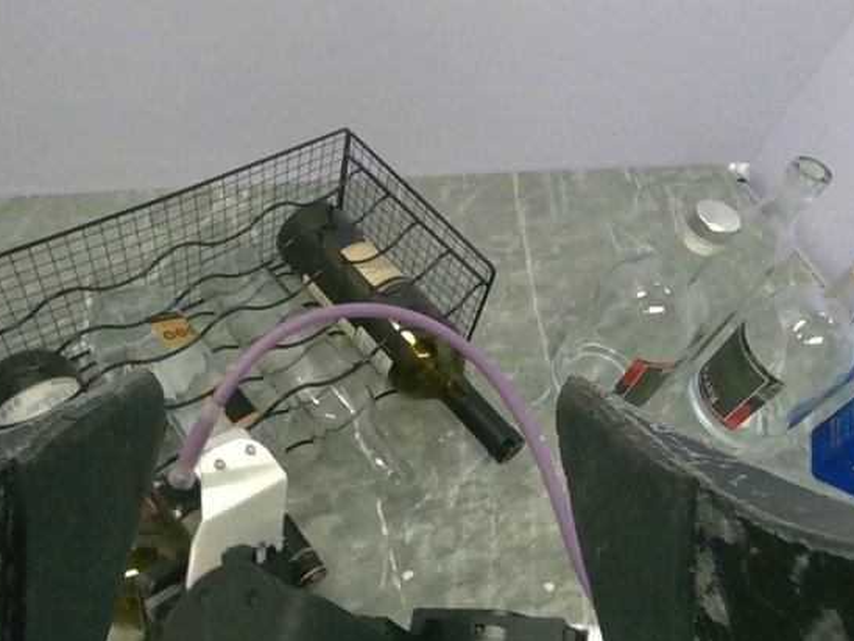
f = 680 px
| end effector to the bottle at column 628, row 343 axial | 9.3 inches |
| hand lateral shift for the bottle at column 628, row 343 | right by 7.8 inches |
